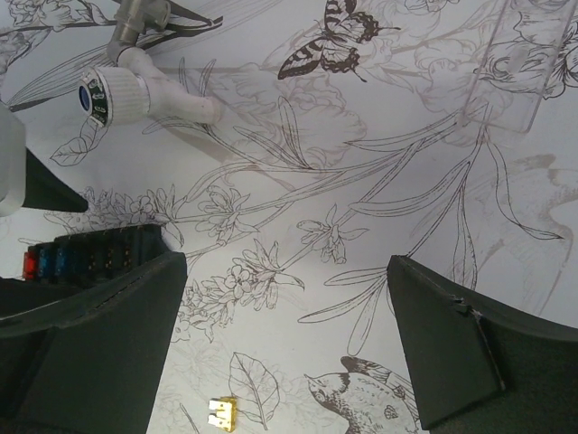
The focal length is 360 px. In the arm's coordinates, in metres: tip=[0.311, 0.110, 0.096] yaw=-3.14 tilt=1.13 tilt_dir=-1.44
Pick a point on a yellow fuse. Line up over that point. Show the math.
Yellow fuse: pixel (223, 407)
Spot straight below the gripper: (318, 277)
Gap right in the image ≈ -0.065 m
Gap up in the image ≈ -0.083 m
Image right, in the arm's axes = (cos(yaw), sin(yaw)) = (cos(-3.14), sin(-3.14)) = (-1.000, -0.002)
Image up, in the arm's axes = (-sin(yaw), cos(yaw)) = (0.002, -1.000)
Move = gap right × image right + gap up × image up = -0.065 × (-1.000, -0.002) + (-0.083) × (0.002, -1.000) = (0.065, 0.083) m
Target = tip + move = (0.311, 0.110) + (0.065, 0.083) = (0.376, 0.193) m
Distance to move = √(0.065² + 0.083²) = 0.105 m
Lined up to begin with (within 0.02 m)? 0.105 ≥ 0.02, so no
